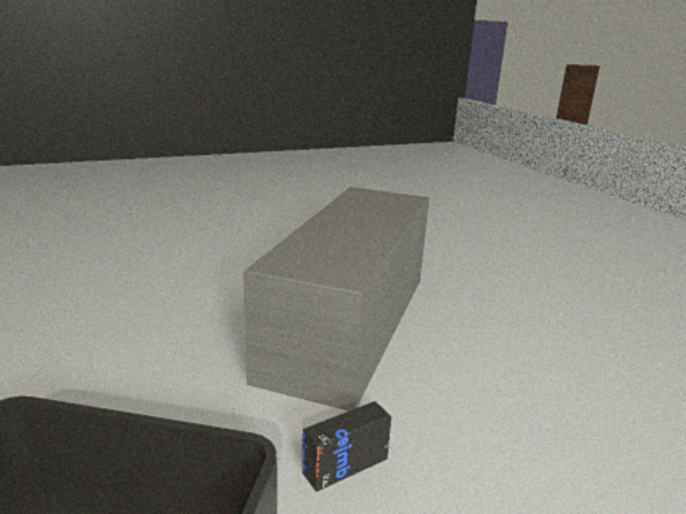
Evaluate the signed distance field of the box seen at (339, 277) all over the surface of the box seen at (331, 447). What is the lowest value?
0.033 m
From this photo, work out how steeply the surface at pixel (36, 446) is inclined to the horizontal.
90 deg
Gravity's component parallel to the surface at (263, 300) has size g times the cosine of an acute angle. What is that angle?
0 deg
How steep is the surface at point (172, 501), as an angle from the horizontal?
0 deg
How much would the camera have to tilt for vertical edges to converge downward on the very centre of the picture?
67 deg
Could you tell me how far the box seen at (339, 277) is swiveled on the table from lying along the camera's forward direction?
18 deg
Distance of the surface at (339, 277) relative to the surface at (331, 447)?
0.118 m
